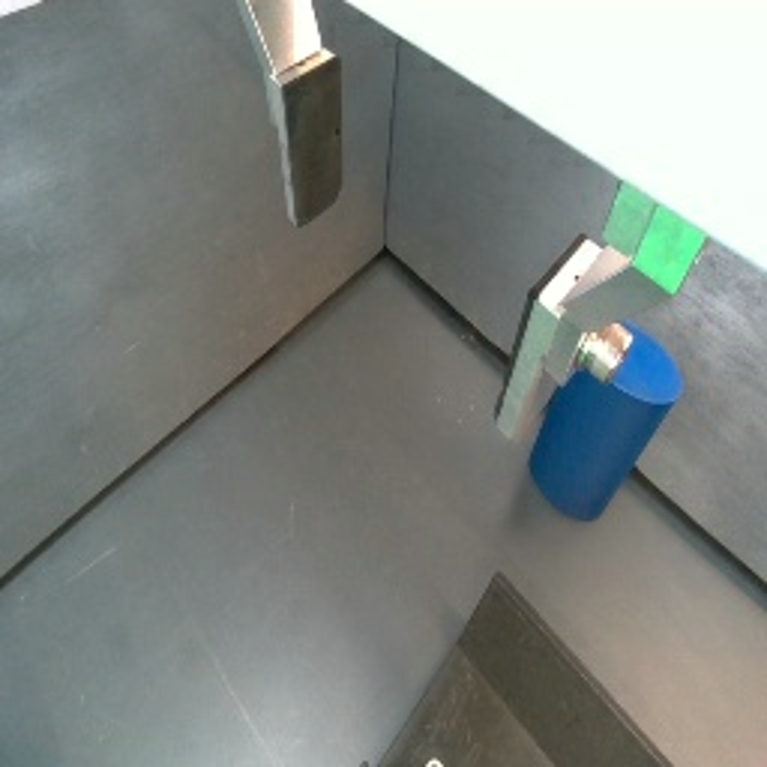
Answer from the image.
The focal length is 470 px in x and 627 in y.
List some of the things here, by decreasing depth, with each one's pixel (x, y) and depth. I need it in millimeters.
- blue cylinder: [591, 435]; 256 mm
- dark metal tray: [510, 693]; 247 mm

